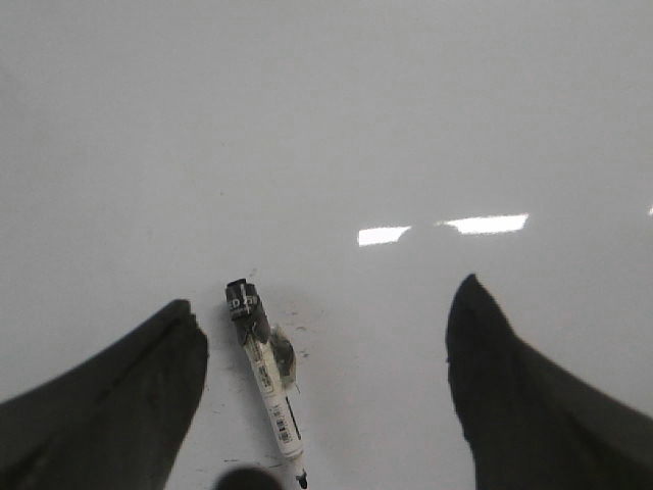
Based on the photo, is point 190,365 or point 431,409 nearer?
point 190,365

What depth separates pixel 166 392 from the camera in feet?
0.312

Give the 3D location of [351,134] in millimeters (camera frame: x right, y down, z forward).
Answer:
(18, -67, 378)

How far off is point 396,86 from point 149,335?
339mm

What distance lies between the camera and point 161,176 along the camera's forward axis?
362mm

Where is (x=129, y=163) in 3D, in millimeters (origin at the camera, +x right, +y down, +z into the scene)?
(-143, -42, 364)

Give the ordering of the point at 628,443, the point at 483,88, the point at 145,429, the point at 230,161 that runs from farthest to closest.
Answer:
1. the point at 483,88
2. the point at 230,161
3. the point at 145,429
4. the point at 628,443

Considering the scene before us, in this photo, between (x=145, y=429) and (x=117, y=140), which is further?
(x=117, y=140)

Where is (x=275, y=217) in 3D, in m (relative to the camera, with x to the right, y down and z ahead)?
(-0.037, -0.003, 0.357)

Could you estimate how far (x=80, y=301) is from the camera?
1.127 ft

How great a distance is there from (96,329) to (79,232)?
2.69 inches

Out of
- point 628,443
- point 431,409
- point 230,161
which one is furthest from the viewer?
point 230,161

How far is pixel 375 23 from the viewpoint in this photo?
1.348ft

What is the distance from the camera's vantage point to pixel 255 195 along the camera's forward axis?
36.0cm

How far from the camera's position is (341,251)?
35.4 cm

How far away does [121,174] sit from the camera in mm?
362

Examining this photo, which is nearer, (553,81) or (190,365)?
(190,365)

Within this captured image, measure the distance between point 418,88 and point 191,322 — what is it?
13.11 inches

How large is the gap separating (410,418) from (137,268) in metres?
0.213

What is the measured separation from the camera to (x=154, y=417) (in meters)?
0.091

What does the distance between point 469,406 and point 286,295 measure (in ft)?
0.821

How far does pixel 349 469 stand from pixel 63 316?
0.218m

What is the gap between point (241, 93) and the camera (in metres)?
0.386
